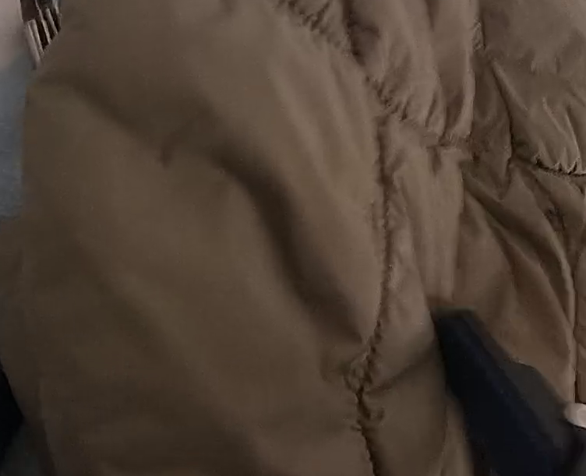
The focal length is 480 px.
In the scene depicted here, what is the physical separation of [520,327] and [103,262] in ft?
0.323

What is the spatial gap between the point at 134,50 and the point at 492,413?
0.302 feet

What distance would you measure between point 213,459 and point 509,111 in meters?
0.119

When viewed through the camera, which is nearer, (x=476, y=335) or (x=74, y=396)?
(x=74, y=396)

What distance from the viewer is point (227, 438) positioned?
0.221ft

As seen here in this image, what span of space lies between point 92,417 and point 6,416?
0.114ft

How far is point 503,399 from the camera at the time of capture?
3.26 inches

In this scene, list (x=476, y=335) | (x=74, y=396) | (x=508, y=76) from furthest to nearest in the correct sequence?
(x=508, y=76) → (x=476, y=335) → (x=74, y=396)

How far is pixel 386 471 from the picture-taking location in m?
0.085

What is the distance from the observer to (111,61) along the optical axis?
0.065 metres

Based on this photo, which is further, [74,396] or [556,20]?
[556,20]

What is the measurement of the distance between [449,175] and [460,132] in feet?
0.047

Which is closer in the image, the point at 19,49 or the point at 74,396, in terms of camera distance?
the point at 74,396

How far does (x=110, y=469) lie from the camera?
2.48 inches

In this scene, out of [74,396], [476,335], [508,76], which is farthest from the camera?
[508,76]

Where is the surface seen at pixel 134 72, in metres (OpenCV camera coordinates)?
(-0.023, -0.024, 0.065)

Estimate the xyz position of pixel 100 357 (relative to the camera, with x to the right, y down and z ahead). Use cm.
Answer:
(-2.7, 1.8, 6.4)

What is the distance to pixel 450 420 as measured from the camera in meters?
0.098

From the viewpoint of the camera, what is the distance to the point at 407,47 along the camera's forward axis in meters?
0.102

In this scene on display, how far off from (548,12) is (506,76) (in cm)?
3.7

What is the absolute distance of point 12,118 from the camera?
107mm

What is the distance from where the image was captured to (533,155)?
0.414 feet

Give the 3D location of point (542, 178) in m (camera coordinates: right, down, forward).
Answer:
(0.073, -0.015, 0.126)
